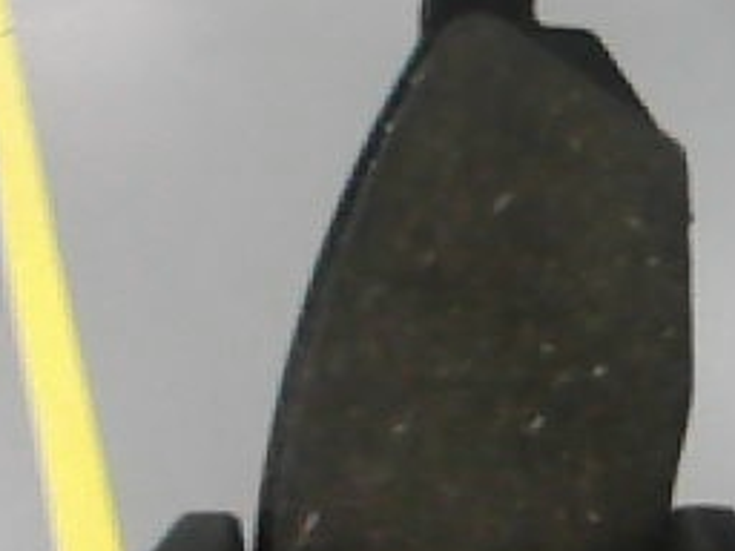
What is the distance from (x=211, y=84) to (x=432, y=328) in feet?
5.805

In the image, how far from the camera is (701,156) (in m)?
1.652

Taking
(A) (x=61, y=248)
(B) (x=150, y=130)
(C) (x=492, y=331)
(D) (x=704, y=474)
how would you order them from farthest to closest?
(B) (x=150, y=130) > (A) (x=61, y=248) > (D) (x=704, y=474) > (C) (x=492, y=331)

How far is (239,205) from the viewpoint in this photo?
1.667 m

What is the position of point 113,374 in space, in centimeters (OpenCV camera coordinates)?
(-26.1, 10.3, 149.1)

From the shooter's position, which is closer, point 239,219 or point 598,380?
point 598,380

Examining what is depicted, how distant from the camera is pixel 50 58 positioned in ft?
6.300

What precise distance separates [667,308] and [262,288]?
1.458 meters

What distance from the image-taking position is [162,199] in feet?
5.529

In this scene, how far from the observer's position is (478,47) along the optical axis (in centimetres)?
13.3

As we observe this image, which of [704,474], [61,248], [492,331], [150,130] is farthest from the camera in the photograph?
[150,130]

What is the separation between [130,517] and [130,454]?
0.254ft

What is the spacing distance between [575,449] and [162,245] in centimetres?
154.1

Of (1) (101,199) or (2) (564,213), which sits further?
(1) (101,199)

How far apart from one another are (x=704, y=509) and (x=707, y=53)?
1.764 metres

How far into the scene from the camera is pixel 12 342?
1540mm

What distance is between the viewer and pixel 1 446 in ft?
4.712

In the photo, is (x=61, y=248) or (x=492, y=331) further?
(x=61, y=248)

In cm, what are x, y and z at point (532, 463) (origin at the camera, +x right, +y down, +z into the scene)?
(1.3, 1.5, 10.9)

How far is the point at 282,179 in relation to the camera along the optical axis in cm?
169.0

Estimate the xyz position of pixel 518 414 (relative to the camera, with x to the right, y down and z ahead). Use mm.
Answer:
(12, 11, 108)

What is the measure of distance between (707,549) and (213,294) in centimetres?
146.5

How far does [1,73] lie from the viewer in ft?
6.261
